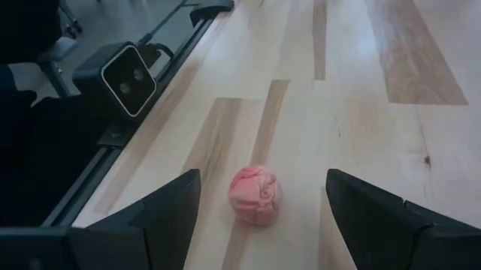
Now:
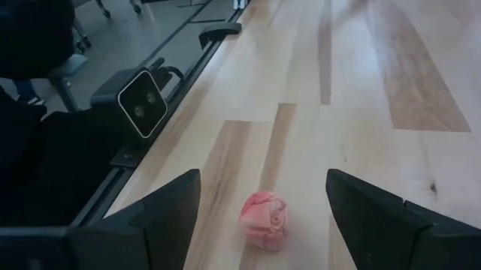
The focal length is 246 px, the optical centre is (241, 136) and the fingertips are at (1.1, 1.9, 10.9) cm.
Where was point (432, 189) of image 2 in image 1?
[426, 161]
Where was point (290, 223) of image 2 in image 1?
[280, 197]
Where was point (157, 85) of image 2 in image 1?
[144, 61]
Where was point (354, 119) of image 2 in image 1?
[348, 94]
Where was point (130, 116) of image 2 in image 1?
[116, 93]
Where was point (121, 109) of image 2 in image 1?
[105, 85]
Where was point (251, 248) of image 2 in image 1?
[241, 223]
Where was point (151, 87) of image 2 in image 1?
[138, 63]
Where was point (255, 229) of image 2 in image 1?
[245, 204]
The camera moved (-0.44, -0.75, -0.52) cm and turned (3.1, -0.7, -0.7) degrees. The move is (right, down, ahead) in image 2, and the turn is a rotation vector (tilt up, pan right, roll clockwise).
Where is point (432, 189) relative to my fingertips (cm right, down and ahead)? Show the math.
In image 1: (426, 161)
Lens distortion: small
With the camera's turn undone = (426, 161) rotated by (-3.1, 0.7, 0.7) degrees = (432, 177)
Shift in y = 177 - 189 = -12 px
Pixels from centre = 177 - 136 = 41 px
Depth = (focal length * move down - pixels from centre * move ahead) / shift = (246 * (-0.75) - 41 * (-0.52)) / (-12) = (-184.5 - (-21.32)) / (-12) = -163.18 / (-12) = 13.6 cm
Right of the camera: about 10.7 cm
Down from the camera: about 3.0 cm
Offset = (right, down, depth) - fingertips = (10.7, 3.0, 13.6) - (1.1, 1.9, 10.9) = (9.6, 1.1, 2.7) cm
Would closing now pinch that exact spot? no
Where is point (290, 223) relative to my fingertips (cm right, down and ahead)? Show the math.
In image 1: (280, 197)
Lens distortion: small
With the camera's turn undone = (280, 197) rotated by (-3.1, 0.7, 0.7) degrees = (283, 212)
Shift in y = 212 - 223 = -11 px
Pixels from centre = 212 - 136 = 76 px
Depth = (focal length * move down - pixels from centre * move ahead) / shift = (246 * (-0.75) - 76 * (-0.52)) / (-11) = (-184.5 - (-39.52)) / (-11) = -144.98 / (-11) = 13.2 cm
Right of the camera = (x - centre x) * depth / focal length = (290 - 241) * 13.2 / 246 = 2.6 cm
Down from the camera = (y - centre y) * depth / focal length = (223 - 136) * 13.2 / 246 = 4.7 cm
Offset = (right, down, depth) - fingertips = (2.6, 4.7, 13.2) - (1.1, 1.9, 10.9) = (1.5, 2.8, 2.3) cm
Would closing now pinch that exact spot? no
